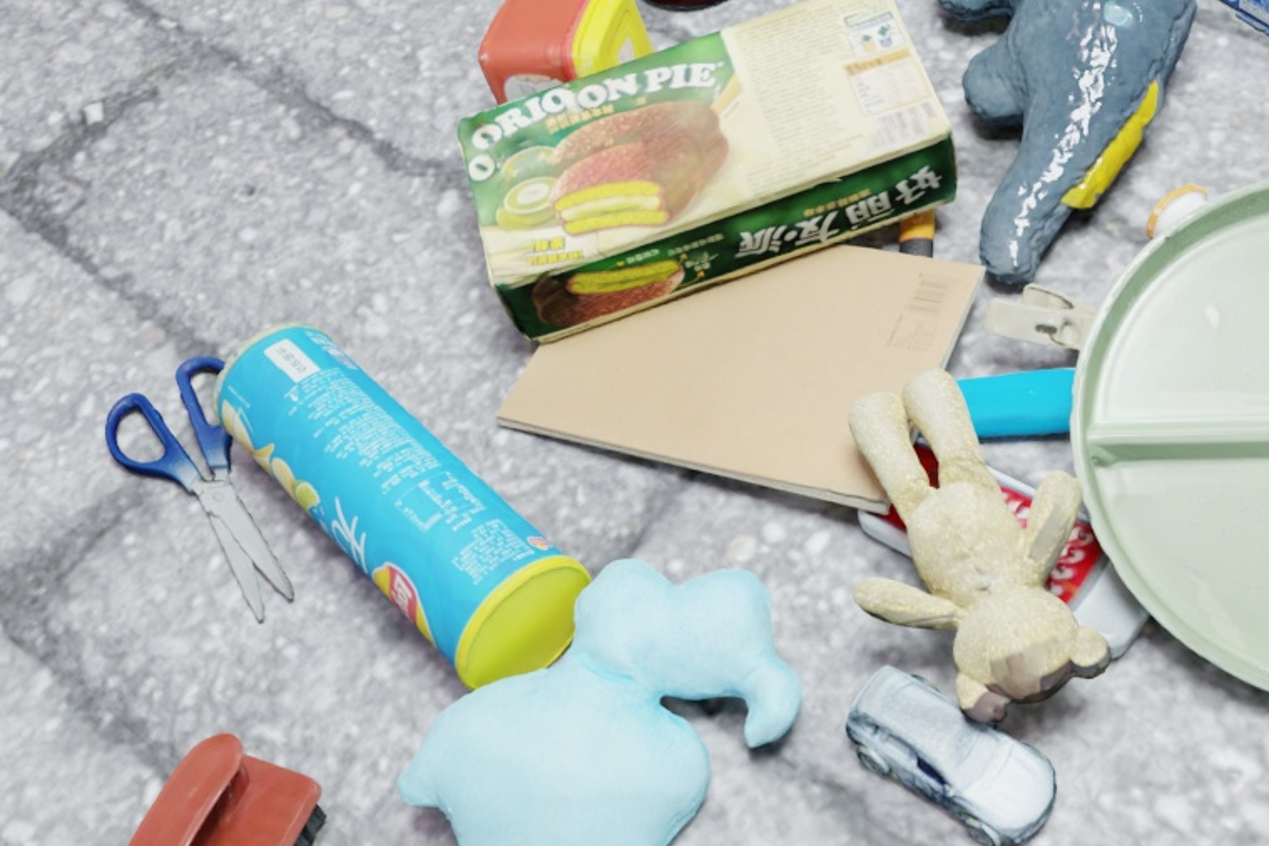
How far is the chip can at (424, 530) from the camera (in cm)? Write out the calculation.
Opposite edges: (246, 346), (556, 659)
Physical size across the view: about 20.6 cm
Size in the image = sqrt((556 - 246)^2 + (659 - 346)^2) = 441 px
Focal length: about 1530 px
Distance from the camera = focal length * physical size / size in the image = 1530 * 20.6 / 441 = 71.5 cm
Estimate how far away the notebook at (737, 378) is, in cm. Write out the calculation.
Opposite edges: (497, 411), (886, 500)
Physical size across the view: about 19.9 cm
Size in the image = sqrt((886 - 497)^2 + (500 - 411)^2) = 399 px
Distance from the camera = focal length * physical size / size in the image = 1530 * 19.9 / 399 = 76.3 cm
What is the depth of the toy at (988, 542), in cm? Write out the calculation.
Opposite edges: (961, 391), (961, 710)
Physical size across the view: about 13.4 cm
Size in the image = 710 - 391 = 319 px
Distance from the camera = focal length * physical size / size in the image = 1530 * 13.4 / 319 = 64.3 cm
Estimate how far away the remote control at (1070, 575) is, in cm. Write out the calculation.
Opposite edges: (859, 511), (1131, 646)
Physical size across the view: about 13.6 cm
Size in the image = sqrt((1131 - 859)^2 + (646 - 511)^2) = 304 px
Distance from the camera = focal length * physical size / size in the image = 1530 * 13.6 / 304 = 68.4 cm
